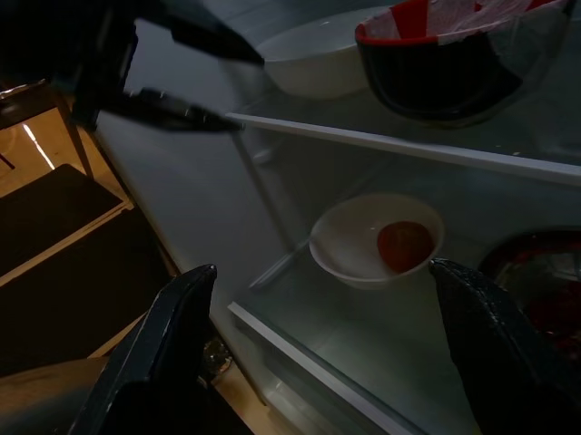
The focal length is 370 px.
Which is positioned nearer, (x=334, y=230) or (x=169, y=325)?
(x=169, y=325)

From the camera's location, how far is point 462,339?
88mm

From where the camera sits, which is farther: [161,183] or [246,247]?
[246,247]

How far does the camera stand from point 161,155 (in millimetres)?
345

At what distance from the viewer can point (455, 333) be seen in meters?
0.092

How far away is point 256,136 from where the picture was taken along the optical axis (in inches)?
16.08

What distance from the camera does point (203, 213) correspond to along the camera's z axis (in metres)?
0.403

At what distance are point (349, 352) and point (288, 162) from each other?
273 mm

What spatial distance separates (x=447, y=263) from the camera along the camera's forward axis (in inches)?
3.95

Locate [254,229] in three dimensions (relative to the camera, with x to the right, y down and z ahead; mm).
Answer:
(-44, 20, 459)

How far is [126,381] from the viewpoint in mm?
65

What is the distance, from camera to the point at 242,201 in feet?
1.417

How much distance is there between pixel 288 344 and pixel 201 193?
0.189 metres

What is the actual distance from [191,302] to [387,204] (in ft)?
1.342

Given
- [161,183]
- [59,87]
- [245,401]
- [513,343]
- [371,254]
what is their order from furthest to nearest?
[245,401] → [371,254] → [161,183] → [59,87] → [513,343]

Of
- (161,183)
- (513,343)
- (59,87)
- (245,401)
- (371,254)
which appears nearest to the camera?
(513,343)

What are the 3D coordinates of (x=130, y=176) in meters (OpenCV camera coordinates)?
(-0.145, -0.034, 0.334)

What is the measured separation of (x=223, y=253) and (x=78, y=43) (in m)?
0.290

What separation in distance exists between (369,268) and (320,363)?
0.119 m

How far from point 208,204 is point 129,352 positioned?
13.36 inches

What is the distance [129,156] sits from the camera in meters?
0.325

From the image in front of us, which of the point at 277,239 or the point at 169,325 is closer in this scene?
the point at 169,325

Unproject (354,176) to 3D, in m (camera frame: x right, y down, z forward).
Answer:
(0.094, -0.054, 0.539)
